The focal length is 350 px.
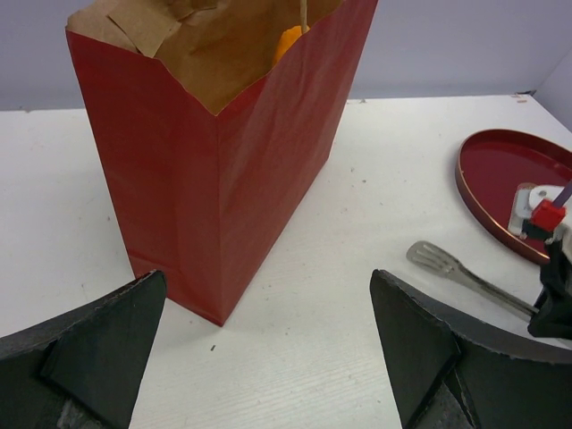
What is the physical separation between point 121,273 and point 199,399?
0.164 m

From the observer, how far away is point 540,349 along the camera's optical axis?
0.068m

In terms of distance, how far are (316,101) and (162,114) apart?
0.164 metres

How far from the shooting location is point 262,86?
0.198 metres

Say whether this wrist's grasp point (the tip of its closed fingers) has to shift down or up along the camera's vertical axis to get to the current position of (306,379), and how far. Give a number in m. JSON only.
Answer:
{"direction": "down", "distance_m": 0.139}

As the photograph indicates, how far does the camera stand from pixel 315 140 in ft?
1.302

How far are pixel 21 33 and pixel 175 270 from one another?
1.399 ft

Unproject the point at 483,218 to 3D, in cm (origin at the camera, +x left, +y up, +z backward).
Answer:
(-28.6, -0.2, -51.7)

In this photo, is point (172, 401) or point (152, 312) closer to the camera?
point (152, 312)

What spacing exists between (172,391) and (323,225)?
264 millimetres

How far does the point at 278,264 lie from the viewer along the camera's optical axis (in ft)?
1.399

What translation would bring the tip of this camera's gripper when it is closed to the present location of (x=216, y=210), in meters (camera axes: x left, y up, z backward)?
(0.039, 0.029, -0.073)

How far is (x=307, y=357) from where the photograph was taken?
36.3cm

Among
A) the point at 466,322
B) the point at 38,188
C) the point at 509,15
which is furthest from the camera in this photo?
the point at 509,15

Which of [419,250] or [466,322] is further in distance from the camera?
[419,250]

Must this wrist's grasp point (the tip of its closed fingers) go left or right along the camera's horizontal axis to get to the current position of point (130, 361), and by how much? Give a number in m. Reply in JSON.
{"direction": "left", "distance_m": 0.044}

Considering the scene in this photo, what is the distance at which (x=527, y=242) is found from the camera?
502 millimetres

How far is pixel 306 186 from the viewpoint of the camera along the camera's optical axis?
1.540 feet

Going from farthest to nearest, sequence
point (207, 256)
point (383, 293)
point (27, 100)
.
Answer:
1. point (27, 100)
2. point (207, 256)
3. point (383, 293)

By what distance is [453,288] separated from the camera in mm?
444

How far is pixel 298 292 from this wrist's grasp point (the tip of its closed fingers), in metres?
0.267

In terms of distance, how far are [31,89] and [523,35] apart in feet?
2.995

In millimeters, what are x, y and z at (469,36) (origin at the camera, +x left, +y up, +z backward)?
(-348, 354, -674)

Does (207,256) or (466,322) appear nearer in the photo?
(466,322)

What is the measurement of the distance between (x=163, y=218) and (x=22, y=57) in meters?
0.430

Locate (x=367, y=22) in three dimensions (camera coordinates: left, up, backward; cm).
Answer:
(-8.4, 21.4, -38.0)

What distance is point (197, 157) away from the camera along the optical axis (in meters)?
0.200
